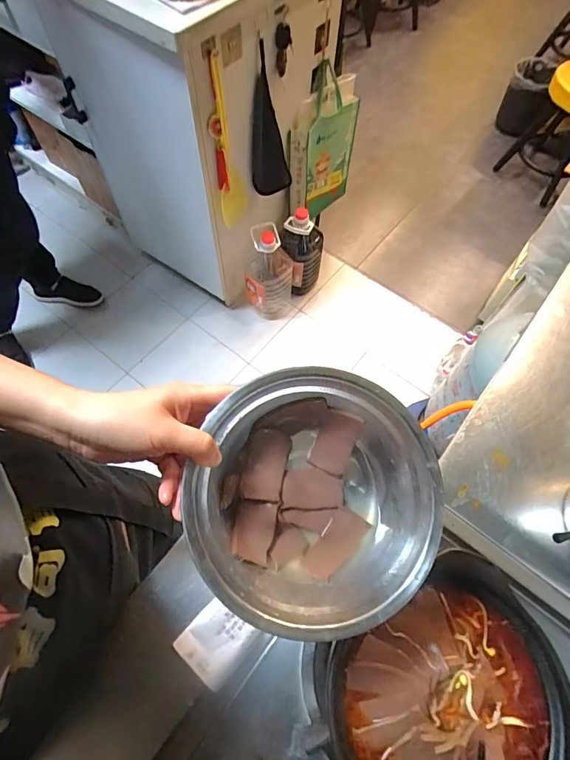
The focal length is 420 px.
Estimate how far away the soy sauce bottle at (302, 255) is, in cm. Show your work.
Endpoints: (295, 209), (312, 288)
True size ≈ 28.6 cm
Size in pixels = √((312 - 295)² + (288 - 209)²) = 81 px
Depth = focal length · true size / size in pixels = 420 · 28.6 / 81 = 148.3 cm
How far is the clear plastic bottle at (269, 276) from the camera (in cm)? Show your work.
Endpoints: (273, 222), (266, 319)
True size ≈ 32.9 cm
Size in pixels = √((273 - 266)² + (319 - 222)²) = 97 px
Depth = focal length · true size / size in pixels = 420 · 32.9 / 97 = 142.5 cm
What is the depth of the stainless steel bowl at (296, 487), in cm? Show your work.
Endpoints: (311, 366), (311, 641)
True size ≈ 21.8 cm
Size in pixels = 641 - 366 = 275 px
Depth = focal length · true size / size in pixels = 420 · 21.8 / 275 = 33.3 cm
